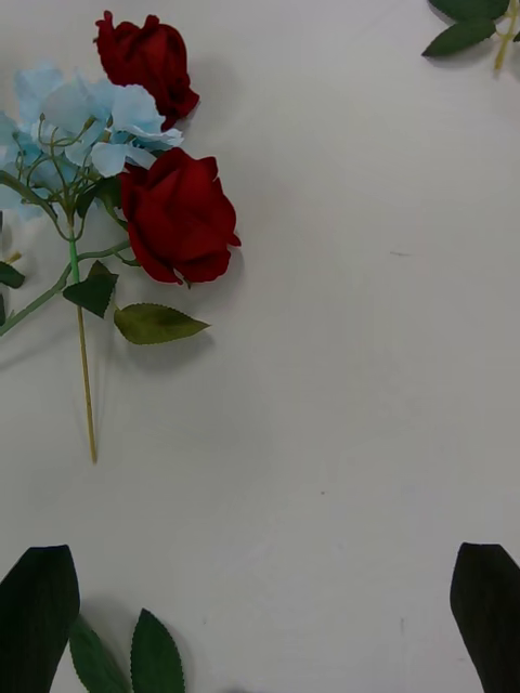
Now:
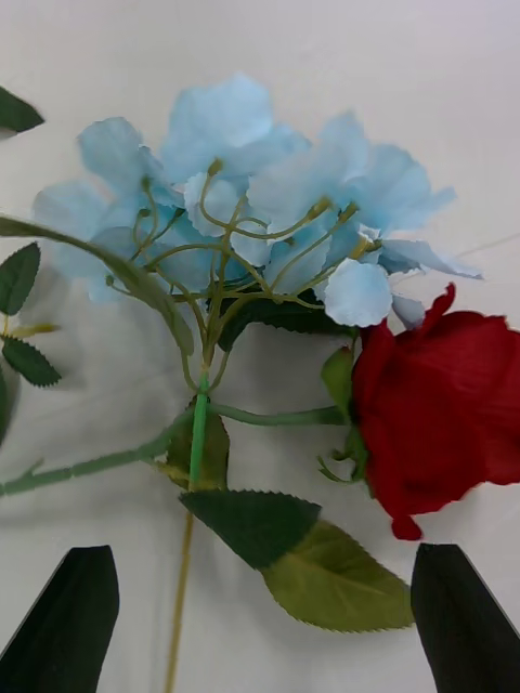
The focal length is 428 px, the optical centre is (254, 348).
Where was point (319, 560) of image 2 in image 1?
[157, 320]
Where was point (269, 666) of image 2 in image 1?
[148, 388]
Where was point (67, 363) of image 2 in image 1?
[30, 271]
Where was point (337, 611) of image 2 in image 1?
[161, 337]
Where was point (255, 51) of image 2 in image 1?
hidden
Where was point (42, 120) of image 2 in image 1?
out of view
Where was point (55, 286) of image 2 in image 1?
[17, 231]
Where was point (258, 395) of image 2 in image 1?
[130, 252]
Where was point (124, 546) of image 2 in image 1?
[71, 354]
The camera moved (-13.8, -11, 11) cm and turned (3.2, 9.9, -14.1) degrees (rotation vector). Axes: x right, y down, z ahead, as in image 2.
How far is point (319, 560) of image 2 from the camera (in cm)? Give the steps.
Same point in image 1: (157, 320)
Lens distortion: small
Corrected for the turn = (157, 320) rotated by (-3.2, -9.9, 14.1) degrees = (84, 310)
Shift in y = 310 - 560 = -250 px
Pixels from centre = 310 - 348 = -38 px
Depth = (focal length * move down - pixels from centre * move ahead) / shift = (428 * (-11) - (-38) * 11) / (-250) = (-4708 - (-418)) / (-250) = -4290 / (-250) = 17.2 cm
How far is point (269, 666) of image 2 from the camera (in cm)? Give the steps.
Same point in image 1: (148, 388)
Lens distortion: too large to triangulate
Depth by eye ≈ 17.2 cm
